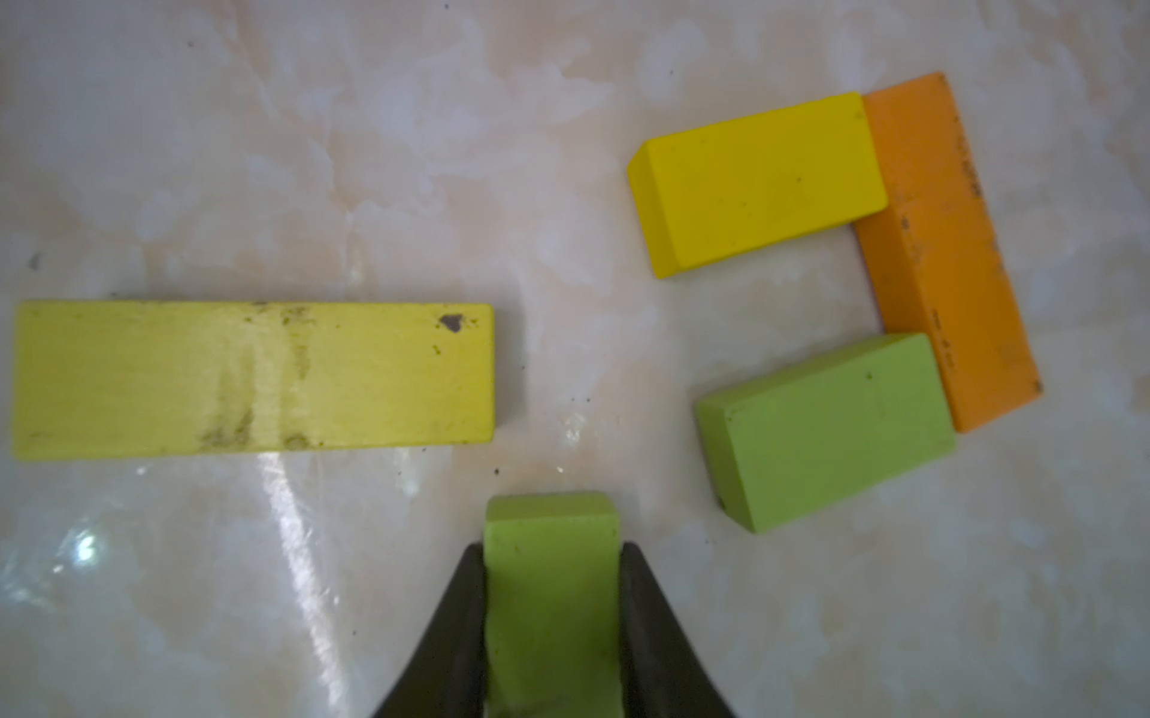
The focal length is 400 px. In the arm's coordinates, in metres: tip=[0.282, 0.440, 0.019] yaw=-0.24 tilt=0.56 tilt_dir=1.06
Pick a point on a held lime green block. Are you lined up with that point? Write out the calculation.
Held lime green block: pixel (551, 598)
Spot straight below the gripper: (566, 577)
Error right in the picture ≈ -0.006 m
Error up in the picture ≈ 0.002 m
Picture right, in the arm's axes = (cos(yaw), sin(yaw)) = (cos(-0.24), sin(-0.24)) = (0.971, -0.238)
Picture up, in the arm's axes = (-sin(yaw), cos(yaw)) = (0.238, 0.971)
Move = error right × picture right + error up × picture up = -0.006 × (0.971, -0.238) + 0.002 × (0.238, 0.971) = (-0.005, 0.003) m
New position = tip + move = (0.282, 0.440) + (-0.005, 0.003) = (0.277, 0.443) m
Distance to move = √((-0.005)² + 0.003²) = 0.006 m
Lined up (within 0.02 m)? 0.006 < 0.02, so yes
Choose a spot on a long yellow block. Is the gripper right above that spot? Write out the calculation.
Long yellow block: pixel (253, 379)
Spot straight below the gripper: (566, 577)
Error right in the picture ≈ -0.065 m
Error up in the picture ≈ 0.044 m
Picture right, in the arm's axes = (cos(yaw), sin(yaw)) = (cos(-0.24), sin(-0.24)) = (0.971, -0.238)
Picture up, in the arm's axes = (-sin(yaw), cos(yaw)) = (0.238, 0.971)
Move = error right × picture right + error up × picture up = -0.065 × (0.971, -0.238) + 0.044 × (0.238, 0.971) = (-0.053, 0.058) m
New position = tip + move = (0.282, 0.440) + (-0.053, 0.058) = (0.229, 0.498) m
Distance to move = √((-0.053)² + 0.058²) = 0.079 m
Lined up (within 0.02 m)? 0.079 ≥ 0.02, so no
